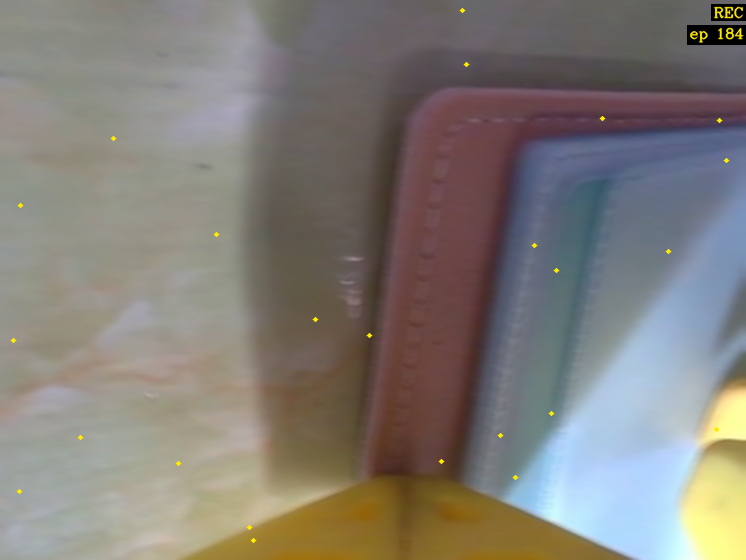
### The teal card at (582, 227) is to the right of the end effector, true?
yep

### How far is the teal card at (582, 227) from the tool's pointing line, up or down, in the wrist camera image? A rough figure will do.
0.03 m up

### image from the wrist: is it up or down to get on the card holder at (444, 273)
up

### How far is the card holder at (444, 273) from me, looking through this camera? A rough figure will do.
0.08 m

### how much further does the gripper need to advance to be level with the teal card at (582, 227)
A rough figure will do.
0.01 m

